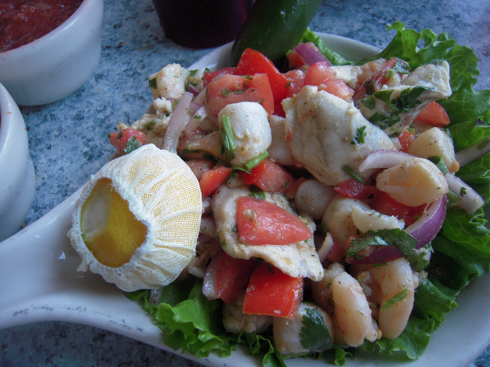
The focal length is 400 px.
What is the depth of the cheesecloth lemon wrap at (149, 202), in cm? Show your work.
Endpoints: (135, 149), (134, 291)
Real size ~ 6.0 cm
Apparent size = sqrt((135 - 134)**2 + (291 - 149)**2) = 142 px
Distance = focal length * real size / apparent size = 400 * 6.0 / 142 = 16.9 cm
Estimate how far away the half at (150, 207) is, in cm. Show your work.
Endpoints: (147, 144), (147, 288)
Real size ~ 6.2 cm
Apparent size = 288 - 144 = 144 px
Distance = focal length * real size / apparent size = 400 * 6.2 / 144 = 17.2 cm
